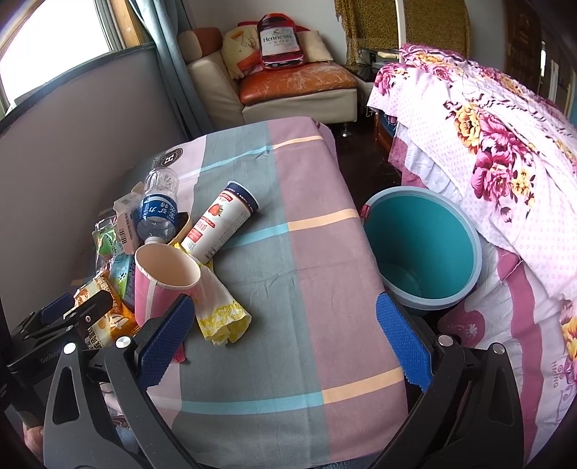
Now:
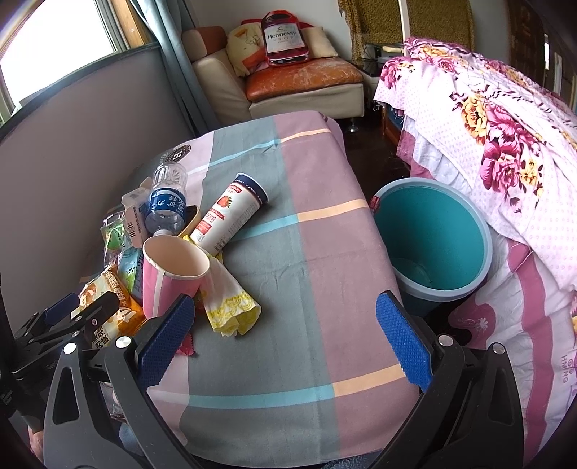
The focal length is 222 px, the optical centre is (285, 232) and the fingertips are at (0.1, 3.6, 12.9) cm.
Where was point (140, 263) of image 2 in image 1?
[132, 269]
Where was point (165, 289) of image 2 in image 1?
[157, 298]
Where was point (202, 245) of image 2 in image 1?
[193, 253]
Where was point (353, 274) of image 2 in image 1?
[343, 284]
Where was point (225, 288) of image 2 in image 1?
[216, 297]
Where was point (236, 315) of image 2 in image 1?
[227, 324]
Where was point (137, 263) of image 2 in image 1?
[129, 270]
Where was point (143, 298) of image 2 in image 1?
[135, 305]
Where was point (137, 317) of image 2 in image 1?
[129, 324]
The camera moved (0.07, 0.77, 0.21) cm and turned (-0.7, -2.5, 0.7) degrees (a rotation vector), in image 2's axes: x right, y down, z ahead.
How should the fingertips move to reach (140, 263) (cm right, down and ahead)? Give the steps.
Match in image 1: (132, 269)
Lens distortion: too large to triangulate
Depth by eye ≈ 26.9 cm
Right of the camera ≈ -20.9 cm
Down from the camera ≈ 4.4 cm
Offset = (right, down, depth) − fingertips = (-20.9, 4.4, 26.9) − (0.1, 3.6, 12.9) = (-21.0, 0.8, 14.0) cm
Would closing now pinch that exact spot? no
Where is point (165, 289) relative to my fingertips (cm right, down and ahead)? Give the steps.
Match in image 1: (157, 298)
Lens distortion: too large to triangulate
Depth by eye ≈ 17.6 cm
Right of the camera ≈ -10.9 cm
Down from the camera ≈ 5.2 cm
Offset = (right, down, depth) − fingertips = (-10.9, 5.2, 17.6) − (0.1, 3.6, 12.9) = (-11.0, 1.6, 4.7) cm
Would closing now pinch that exact spot? no
